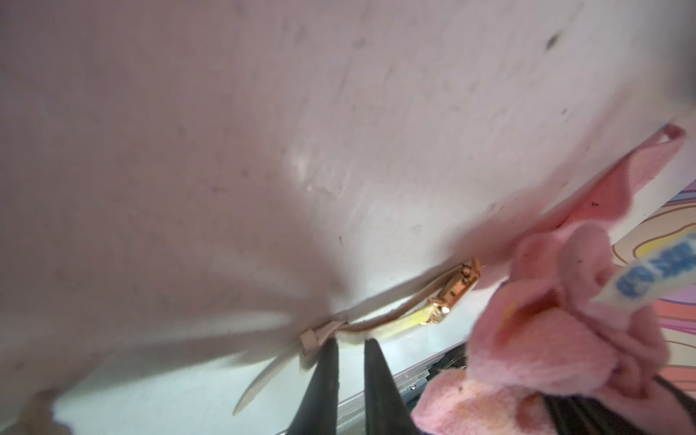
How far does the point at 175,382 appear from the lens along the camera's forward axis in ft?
0.242

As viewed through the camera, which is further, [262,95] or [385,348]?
[385,348]

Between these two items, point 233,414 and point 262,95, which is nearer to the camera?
point 262,95

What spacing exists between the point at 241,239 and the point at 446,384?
0.146m

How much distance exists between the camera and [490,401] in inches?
4.81

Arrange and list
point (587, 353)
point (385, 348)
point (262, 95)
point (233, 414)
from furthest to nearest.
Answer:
point (385, 348), point (233, 414), point (587, 353), point (262, 95)

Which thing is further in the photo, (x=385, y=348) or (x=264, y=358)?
(x=385, y=348)

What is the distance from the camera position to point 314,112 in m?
0.038

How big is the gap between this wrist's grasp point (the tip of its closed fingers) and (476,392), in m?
0.081

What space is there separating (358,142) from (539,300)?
0.342 ft

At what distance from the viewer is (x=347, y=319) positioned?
102 millimetres

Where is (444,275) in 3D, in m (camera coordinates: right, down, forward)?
(0.046, 0.027, 0.117)

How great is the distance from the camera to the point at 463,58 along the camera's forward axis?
40 mm

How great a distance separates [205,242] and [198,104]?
2.3cm

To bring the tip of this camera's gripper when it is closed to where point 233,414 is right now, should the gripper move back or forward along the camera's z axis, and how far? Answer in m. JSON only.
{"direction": "forward", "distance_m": 0.019}

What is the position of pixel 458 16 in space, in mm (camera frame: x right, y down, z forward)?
(17, -28, 37)

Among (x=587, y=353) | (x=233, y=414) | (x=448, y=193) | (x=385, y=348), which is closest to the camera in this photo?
(x=448, y=193)

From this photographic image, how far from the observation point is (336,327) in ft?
0.312

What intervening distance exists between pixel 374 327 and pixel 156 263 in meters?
0.086

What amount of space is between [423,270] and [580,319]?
0.203 feet

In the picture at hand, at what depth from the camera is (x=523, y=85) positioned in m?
0.049

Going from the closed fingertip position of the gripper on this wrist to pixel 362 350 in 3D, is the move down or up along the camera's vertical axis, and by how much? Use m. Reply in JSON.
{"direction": "down", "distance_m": 0.022}

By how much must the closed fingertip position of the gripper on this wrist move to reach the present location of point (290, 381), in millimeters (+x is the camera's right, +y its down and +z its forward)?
(-29, 26, 24)

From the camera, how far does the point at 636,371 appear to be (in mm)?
89

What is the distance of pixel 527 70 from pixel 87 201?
0.076m

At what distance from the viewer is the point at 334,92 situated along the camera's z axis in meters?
0.037

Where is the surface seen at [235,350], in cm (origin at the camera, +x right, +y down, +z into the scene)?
(-3.6, 4.1, 7.7)
